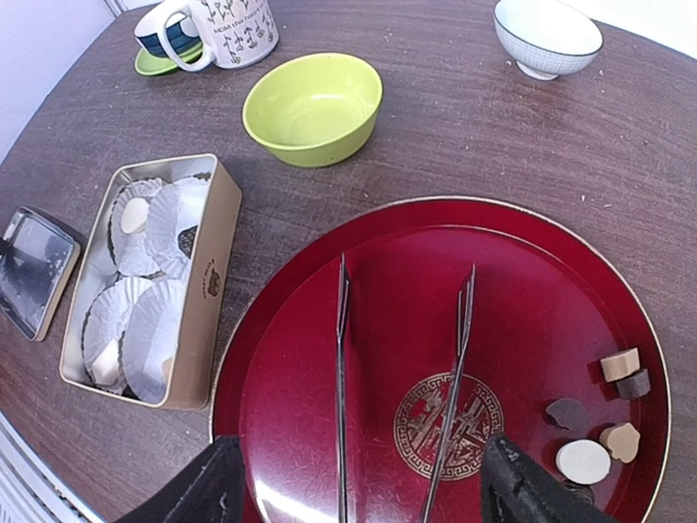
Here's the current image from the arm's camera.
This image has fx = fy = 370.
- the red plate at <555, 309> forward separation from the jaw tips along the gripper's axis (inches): 5.2
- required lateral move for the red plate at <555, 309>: right
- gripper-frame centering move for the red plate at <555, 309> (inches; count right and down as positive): [5.4, 1.4]
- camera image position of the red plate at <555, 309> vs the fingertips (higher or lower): higher
